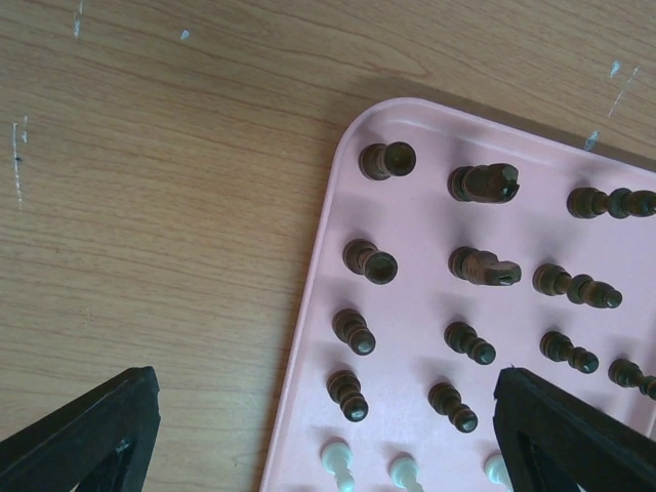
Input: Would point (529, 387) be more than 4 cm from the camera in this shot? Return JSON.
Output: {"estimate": true}
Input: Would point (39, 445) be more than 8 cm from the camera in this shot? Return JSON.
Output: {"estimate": false}
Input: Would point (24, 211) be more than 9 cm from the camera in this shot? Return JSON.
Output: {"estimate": true}
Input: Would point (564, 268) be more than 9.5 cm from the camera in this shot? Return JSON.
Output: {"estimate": true}
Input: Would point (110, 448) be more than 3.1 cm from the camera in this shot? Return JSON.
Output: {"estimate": true}
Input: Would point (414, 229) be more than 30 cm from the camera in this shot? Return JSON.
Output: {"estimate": false}
